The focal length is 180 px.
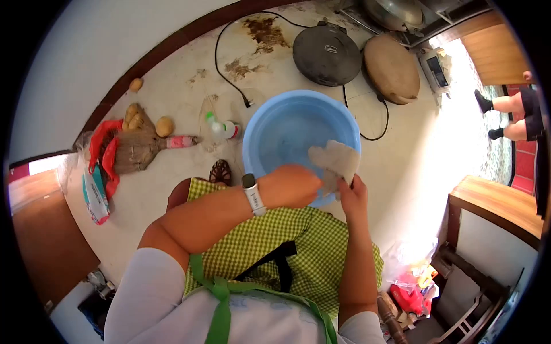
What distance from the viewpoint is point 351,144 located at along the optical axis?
566mm

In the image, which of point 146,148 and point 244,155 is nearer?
point 244,155

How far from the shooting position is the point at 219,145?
702mm

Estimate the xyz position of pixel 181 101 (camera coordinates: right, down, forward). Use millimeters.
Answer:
(-442, -332, 661)

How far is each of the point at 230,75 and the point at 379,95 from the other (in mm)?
643

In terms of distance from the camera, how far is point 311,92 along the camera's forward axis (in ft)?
1.594

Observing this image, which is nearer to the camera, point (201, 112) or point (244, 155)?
point (244, 155)

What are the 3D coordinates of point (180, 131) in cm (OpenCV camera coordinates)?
(-43.9, -19.1, 68.6)

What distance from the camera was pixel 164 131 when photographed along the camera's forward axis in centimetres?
63.2

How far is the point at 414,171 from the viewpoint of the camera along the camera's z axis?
710mm

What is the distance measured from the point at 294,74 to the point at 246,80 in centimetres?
20.1

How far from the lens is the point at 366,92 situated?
26.19 inches

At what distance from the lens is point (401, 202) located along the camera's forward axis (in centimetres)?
76.3

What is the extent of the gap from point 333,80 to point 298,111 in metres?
0.234

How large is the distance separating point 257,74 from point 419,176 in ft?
3.052

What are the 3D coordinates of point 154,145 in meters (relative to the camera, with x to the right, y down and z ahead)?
(-0.563, -0.131, 0.648)

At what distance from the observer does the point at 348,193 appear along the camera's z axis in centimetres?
32.5

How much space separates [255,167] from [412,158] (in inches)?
29.79

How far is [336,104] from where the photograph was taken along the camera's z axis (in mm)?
493

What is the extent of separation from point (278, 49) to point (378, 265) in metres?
0.853
